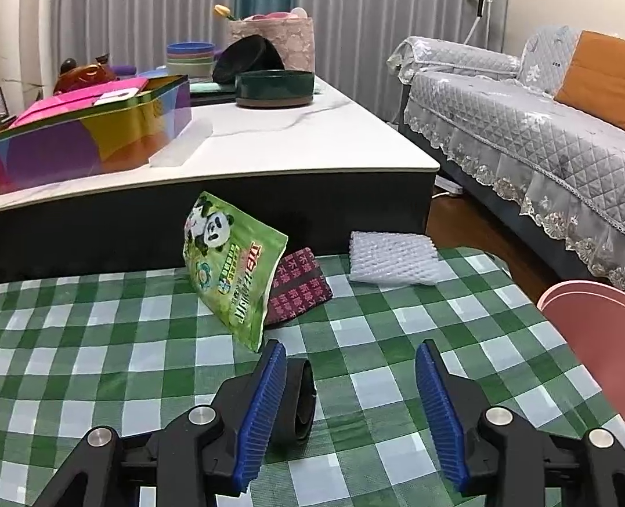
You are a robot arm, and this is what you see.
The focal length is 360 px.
<question>Please tell me the depth of the white-topped low table at (266, 152) as seen from the camera. Reply in plain English.</question>
<answer>That's 36.2 cm.</answer>
<question>What is the Euclidean distance between the green checked tablecloth at (61, 344) and the green panda snack bag at (231, 265)? Reply in plain English.</question>
<answer>Around 18.3 cm, point to point.</answer>
<question>what depth is the spot at (361, 414) at
Reply in plain English.</question>
<answer>It's about 22.5 cm away.</answer>
<question>Is the green checked tablecloth at (61, 344) set back farther from the camera than the grey sofa at (613, 182)?</question>
<answer>No.</answer>
<question>Determine the additional camera distance of the bin at (619, 353) over the colourful box at (91, 135). Reply in plain English.</question>
<answer>6.9 cm.</answer>
<question>From where this photo was taken, how far away is the spot at (538, 104)? Reply in plain English.</question>
<answer>97.0 cm from the camera.</answer>
<question>need distance the white-topped low table at (266, 152) to the grey sofa at (613, 182)
Reply in plain English.</question>
<answer>Estimated: 69.8 cm.</answer>
<question>how far away is the green panda snack bag at (231, 265) from the camera in this shot
Reply in plain English.</question>
<answer>28.9 cm, roughly.</answer>
